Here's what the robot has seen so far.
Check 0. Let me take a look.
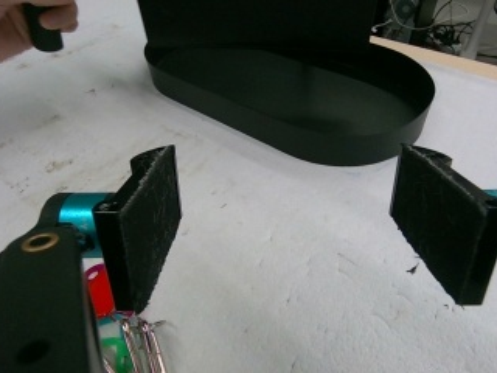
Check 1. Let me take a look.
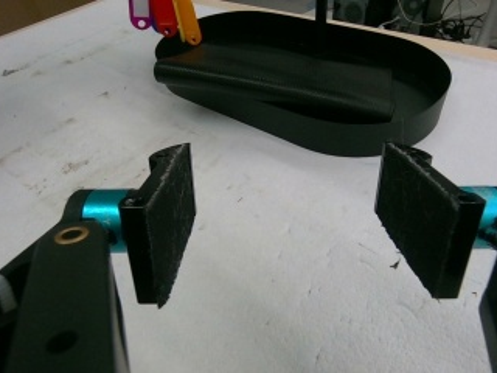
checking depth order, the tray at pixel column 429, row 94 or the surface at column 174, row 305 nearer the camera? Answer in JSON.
{"estimate": "surface at column 174, row 305"}
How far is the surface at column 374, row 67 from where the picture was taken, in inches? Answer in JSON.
{"estimate_in": 12.0}
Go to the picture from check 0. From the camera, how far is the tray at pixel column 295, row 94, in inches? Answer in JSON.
{"estimate_in": 12.9}
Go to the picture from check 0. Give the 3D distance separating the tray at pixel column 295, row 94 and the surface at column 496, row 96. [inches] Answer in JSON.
{"estimate_in": 7.3}
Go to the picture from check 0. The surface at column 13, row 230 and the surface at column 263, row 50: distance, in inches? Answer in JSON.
{"estimate_in": 12.1}
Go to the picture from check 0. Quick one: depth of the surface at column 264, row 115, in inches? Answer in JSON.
{"estimate_in": 10.2}
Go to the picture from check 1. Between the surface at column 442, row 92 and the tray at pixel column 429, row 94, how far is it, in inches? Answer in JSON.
{"estimate_in": 0.8}
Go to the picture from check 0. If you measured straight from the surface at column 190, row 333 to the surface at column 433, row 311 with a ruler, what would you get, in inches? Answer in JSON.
{"estimate_in": 5.1}
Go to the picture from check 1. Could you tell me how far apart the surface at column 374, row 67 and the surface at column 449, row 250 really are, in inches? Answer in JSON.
{"estimate_in": 10.6}
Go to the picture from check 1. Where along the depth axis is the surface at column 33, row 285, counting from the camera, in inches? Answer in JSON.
{"estimate_in": 2.3}
